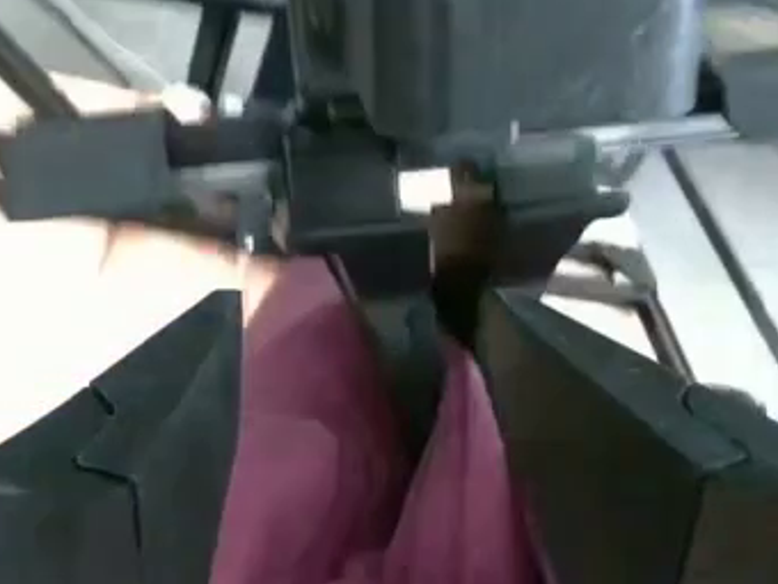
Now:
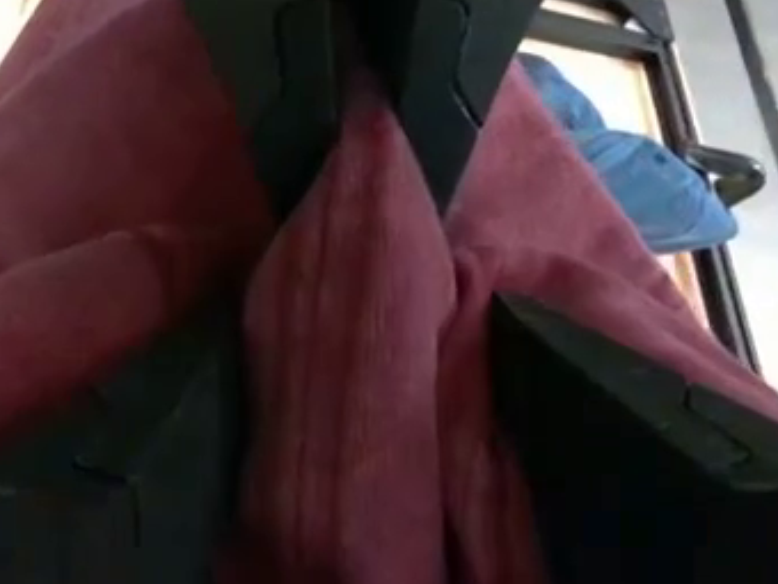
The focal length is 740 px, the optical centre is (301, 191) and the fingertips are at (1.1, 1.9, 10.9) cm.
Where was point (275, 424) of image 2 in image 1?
[413, 525]
